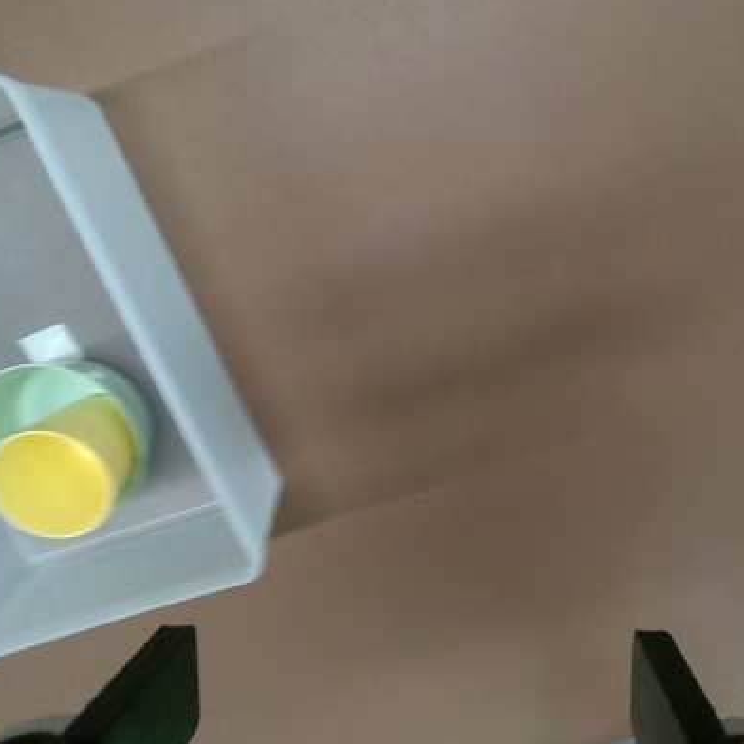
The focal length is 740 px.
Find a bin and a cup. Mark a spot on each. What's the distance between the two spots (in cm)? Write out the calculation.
Bin: pixel (175, 319), depth ≈ 47.0 cm
Cup: pixel (52, 479), depth ≈ 45.5 cm
Gap across the image ≈ 12.3 cm
Depth gap = 47.0 - 45.5 = 1.5 cm
Distance = sqrt(gap across the image^2 + depth gap^2) = sqrt(12.3^2 + 1.5^2) = 12.4 cm
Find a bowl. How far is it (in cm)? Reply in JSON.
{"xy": [18, 405], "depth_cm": 53.4}
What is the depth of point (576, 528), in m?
0.576
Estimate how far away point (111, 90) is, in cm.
46.3
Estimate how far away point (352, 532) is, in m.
0.576
